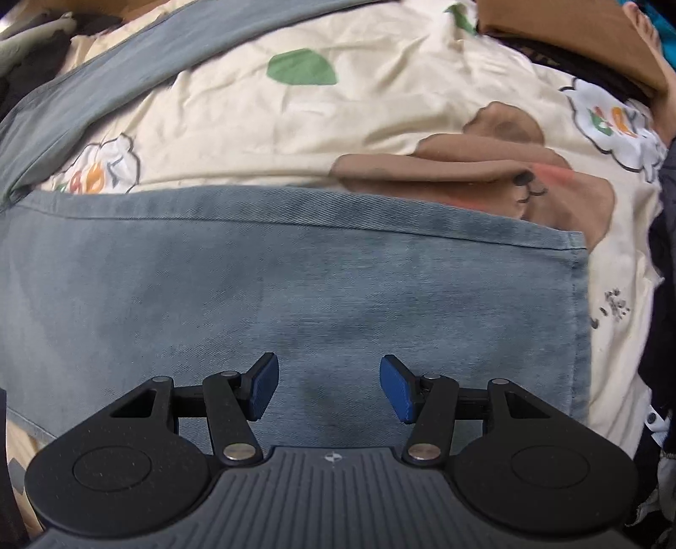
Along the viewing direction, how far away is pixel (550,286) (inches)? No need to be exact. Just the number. 7
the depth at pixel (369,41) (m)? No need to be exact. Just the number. 0.25
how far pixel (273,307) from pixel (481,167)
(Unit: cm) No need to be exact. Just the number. 17
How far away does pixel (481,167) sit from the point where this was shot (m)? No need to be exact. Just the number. 0.19
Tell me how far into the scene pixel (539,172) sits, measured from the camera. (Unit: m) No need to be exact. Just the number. 0.19
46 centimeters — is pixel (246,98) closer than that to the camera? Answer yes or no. yes
